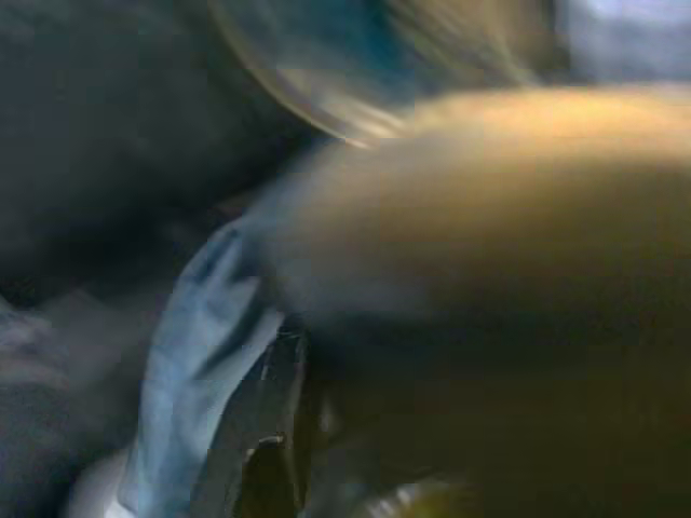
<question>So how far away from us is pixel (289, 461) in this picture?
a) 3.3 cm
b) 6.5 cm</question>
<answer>b</answer>
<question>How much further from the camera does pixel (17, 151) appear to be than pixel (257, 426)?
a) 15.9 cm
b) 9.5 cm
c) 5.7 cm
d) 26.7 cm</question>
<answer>a</answer>
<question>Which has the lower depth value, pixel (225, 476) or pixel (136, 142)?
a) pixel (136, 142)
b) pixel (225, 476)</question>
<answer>b</answer>
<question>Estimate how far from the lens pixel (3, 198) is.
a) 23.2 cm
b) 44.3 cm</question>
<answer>a</answer>
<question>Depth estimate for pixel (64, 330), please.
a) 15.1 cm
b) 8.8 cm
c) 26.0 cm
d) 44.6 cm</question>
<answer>c</answer>
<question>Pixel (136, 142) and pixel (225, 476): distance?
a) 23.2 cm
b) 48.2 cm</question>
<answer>a</answer>
